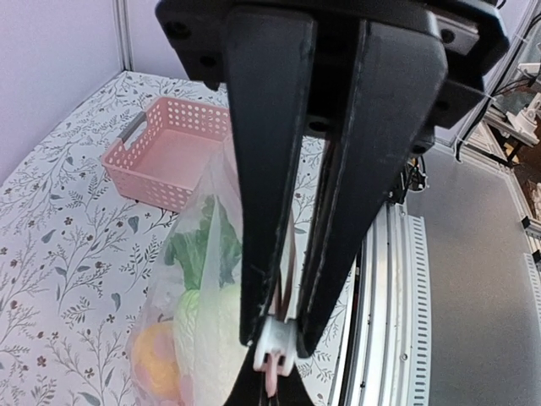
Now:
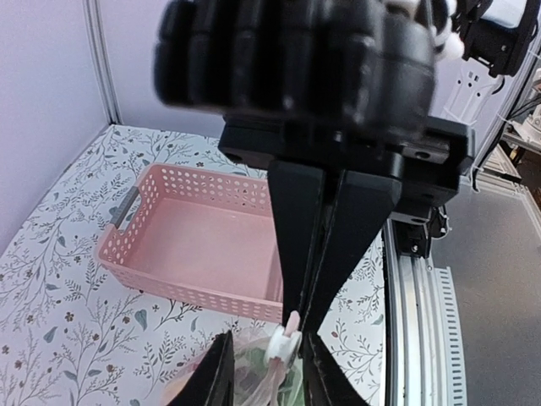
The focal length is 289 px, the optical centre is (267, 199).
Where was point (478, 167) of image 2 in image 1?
[462, 140]
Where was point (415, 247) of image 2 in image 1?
[390, 193]
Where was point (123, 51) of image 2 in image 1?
[143, 5]
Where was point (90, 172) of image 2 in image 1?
[101, 107]
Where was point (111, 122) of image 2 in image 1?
[124, 69]
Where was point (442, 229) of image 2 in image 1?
[420, 185]
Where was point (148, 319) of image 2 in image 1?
[139, 224]
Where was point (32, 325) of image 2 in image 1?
[32, 228]
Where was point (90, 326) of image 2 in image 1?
[86, 228]
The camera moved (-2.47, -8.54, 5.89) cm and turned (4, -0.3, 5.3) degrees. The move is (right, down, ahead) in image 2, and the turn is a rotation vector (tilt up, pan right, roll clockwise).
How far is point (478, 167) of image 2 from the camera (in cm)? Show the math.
In image 1: (462, 140)
Lens distortion: too large to triangulate
Estimated depth ≈ 63.4 cm
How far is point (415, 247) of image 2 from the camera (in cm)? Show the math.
In image 1: (390, 193)
Lens distortion: too large to triangulate
Estimated depth ≈ 48.0 cm
